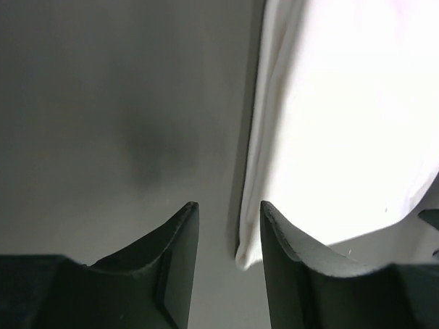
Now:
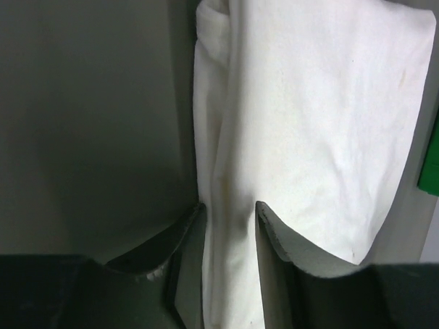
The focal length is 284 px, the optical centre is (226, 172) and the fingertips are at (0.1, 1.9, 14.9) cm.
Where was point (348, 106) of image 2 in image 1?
[403, 43]
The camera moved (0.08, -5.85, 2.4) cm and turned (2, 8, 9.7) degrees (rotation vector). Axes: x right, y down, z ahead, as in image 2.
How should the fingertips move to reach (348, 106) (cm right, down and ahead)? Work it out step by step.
Match in image 1: (403, 43)
Lens distortion: small
With the camera's turn undone = (403, 43) rotated by (-2, -8, -9.7) degrees = (329, 40)
Shift in y = 40 - 106 = -66 px
Pixels from centre = 40 - 172 = -132 px
Depth = (focal length × move down - pixels from centre × move ahead) / shift = (284 × (-5.85) - (-132) × 2.4) / (-66) = (-1661.4 - (-316.8)) / (-66) = -1344.6 / (-66) = 20.4 cm
Right of the camera = (x - centre x) × depth / focal length = (348 - 226) × 20.4 / 284 = 8.8 cm
Down from the camera = (y - centre y) × depth / focal length = (106 - 172) × 20.4 / 284 = -4.7 cm
From the fingertips = (right, down, depth) - fingertips = (8.8, -4.7, 20.4) - (0.1, 1.9, 14.9) = (8.7, -6.6, 5.5) cm
Would the fingertips close on that exact spot? no
